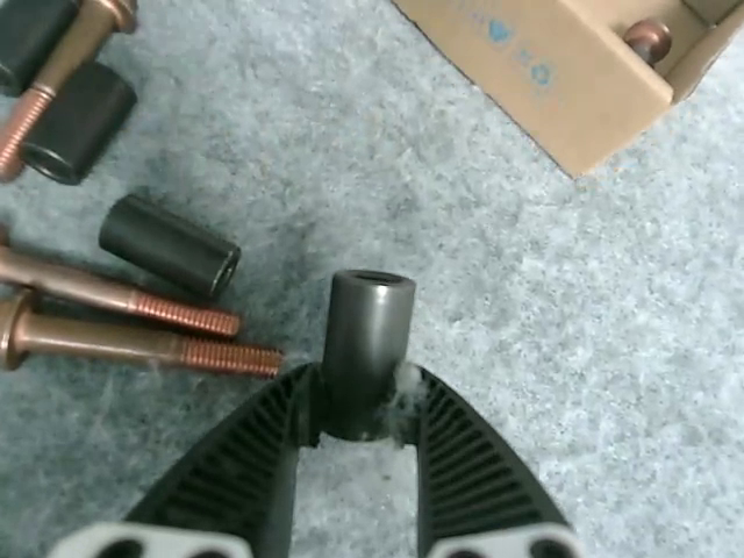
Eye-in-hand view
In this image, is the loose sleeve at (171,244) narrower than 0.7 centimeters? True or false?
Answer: False.
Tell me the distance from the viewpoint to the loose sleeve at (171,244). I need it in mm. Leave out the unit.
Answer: 140
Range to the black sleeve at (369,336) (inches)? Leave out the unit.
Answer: 4.4
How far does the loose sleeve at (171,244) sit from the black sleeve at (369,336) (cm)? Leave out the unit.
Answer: 6.4
